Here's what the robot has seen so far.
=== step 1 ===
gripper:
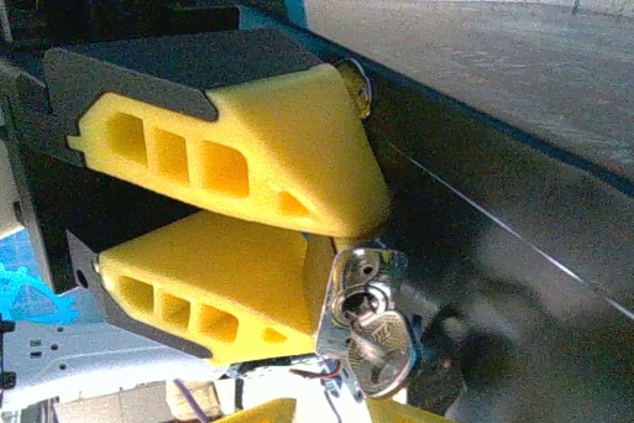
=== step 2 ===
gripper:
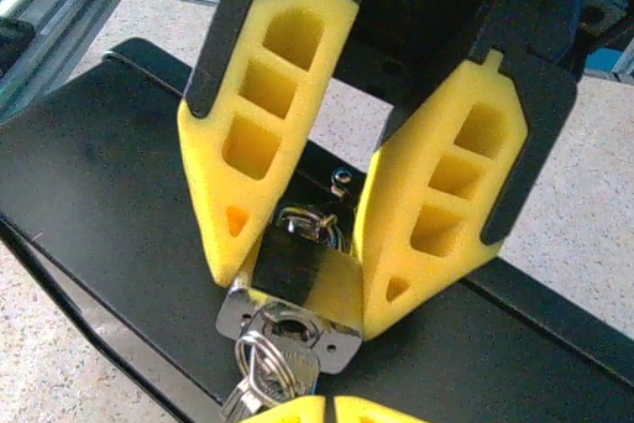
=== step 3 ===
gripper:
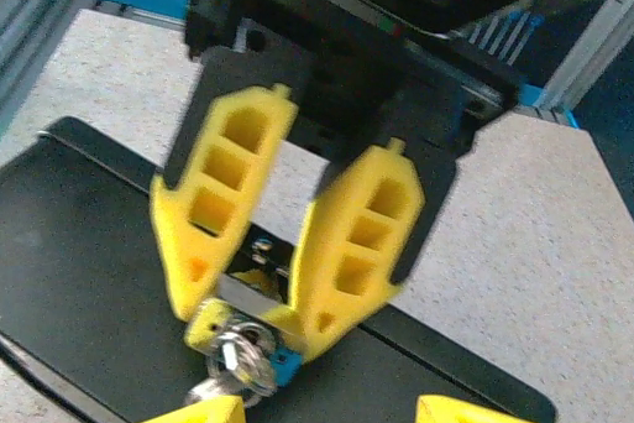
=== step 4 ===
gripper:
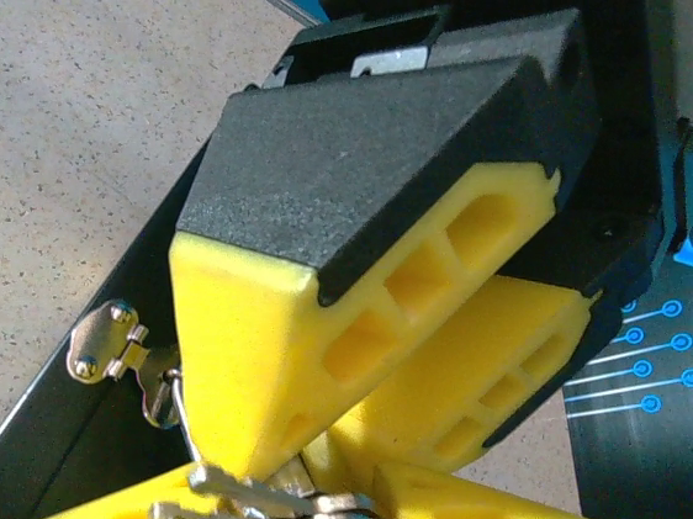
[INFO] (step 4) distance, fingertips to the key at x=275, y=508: 0.9 in
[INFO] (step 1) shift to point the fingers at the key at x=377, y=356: right: 0.4 in, up: 0.4 in
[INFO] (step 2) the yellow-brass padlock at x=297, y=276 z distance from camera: 4.2 in
